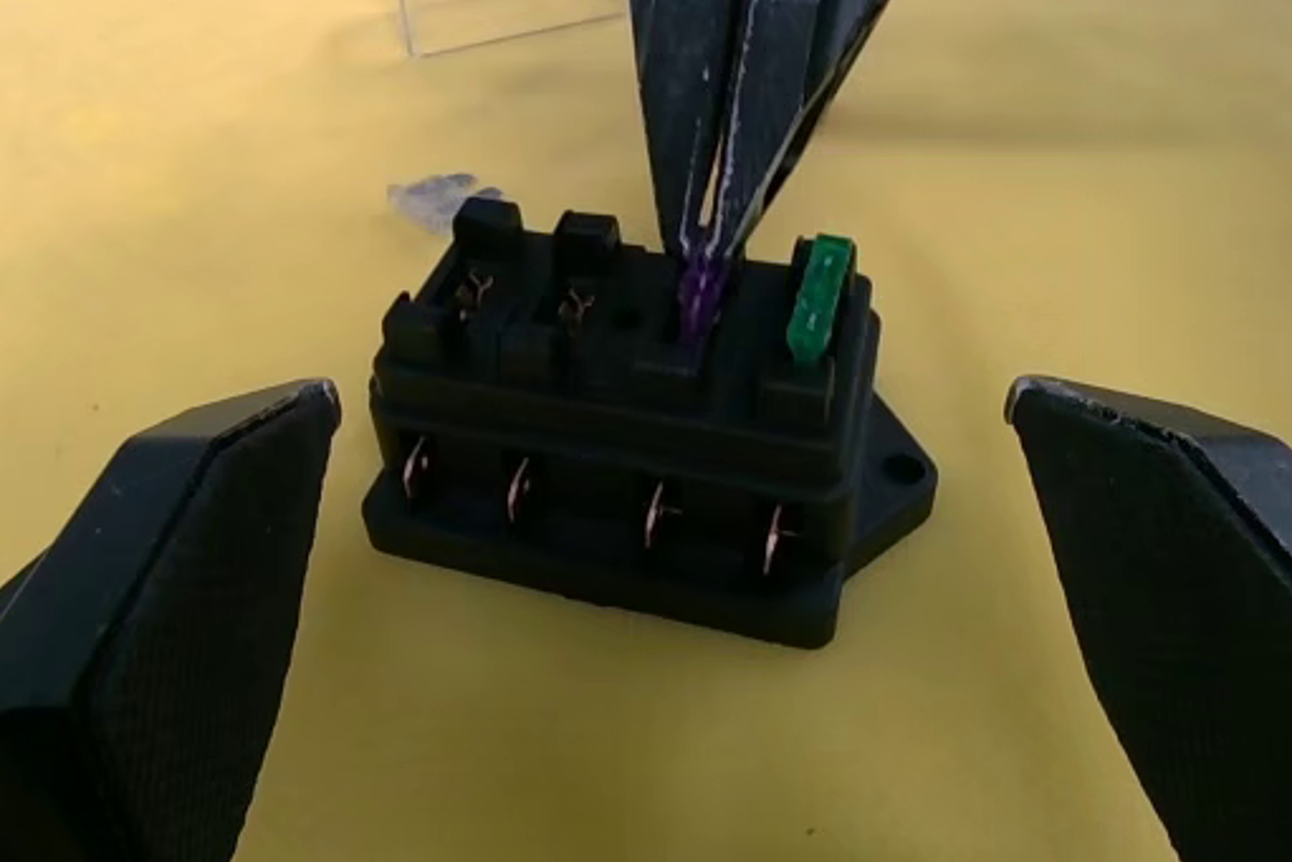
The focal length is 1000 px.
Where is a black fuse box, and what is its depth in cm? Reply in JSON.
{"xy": [585, 456], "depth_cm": 12.0}
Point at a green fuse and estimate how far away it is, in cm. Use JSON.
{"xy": [810, 334], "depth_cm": 11.2}
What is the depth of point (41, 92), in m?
0.264
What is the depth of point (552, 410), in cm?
12.0
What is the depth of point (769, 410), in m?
0.112
